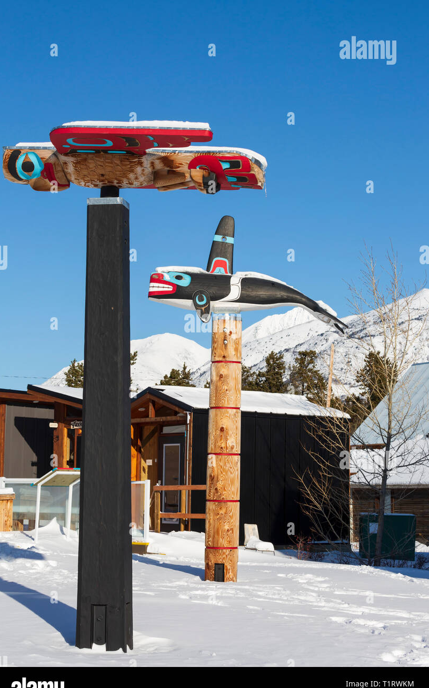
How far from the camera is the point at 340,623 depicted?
22.5 feet

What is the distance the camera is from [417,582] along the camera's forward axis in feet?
35.9

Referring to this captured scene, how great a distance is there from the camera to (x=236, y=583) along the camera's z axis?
389 inches

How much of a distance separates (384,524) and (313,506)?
3.78 meters

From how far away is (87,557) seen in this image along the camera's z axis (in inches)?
216

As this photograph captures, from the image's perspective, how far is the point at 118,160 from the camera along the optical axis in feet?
19.9

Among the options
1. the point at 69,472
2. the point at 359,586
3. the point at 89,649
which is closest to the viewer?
the point at 89,649

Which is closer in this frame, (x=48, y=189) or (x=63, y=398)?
(x=48, y=189)

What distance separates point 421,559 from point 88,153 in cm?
1337

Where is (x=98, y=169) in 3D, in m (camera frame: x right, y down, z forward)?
(-0.96, -1.44, 6.10)

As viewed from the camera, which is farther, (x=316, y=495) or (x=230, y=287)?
(x=316, y=495)

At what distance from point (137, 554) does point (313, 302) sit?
603 centimetres

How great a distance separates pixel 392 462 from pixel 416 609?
20225 millimetres

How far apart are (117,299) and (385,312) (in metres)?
11.6

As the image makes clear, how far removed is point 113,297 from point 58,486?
10702 millimetres

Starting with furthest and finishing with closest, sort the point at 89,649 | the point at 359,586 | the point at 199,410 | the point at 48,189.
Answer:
the point at 199,410 > the point at 359,586 > the point at 48,189 > the point at 89,649

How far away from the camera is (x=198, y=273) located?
11.1m

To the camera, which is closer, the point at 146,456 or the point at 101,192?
the point at 101,192

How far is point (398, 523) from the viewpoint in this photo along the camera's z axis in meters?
17.2

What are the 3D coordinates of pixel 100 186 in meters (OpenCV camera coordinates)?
(-0.96, -1.32, 6.24)

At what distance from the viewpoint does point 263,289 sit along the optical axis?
10984 millimetres

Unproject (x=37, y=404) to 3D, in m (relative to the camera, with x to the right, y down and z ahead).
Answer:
(-6.11, 2.10, 25.57)

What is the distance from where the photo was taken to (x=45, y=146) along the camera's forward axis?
636cm
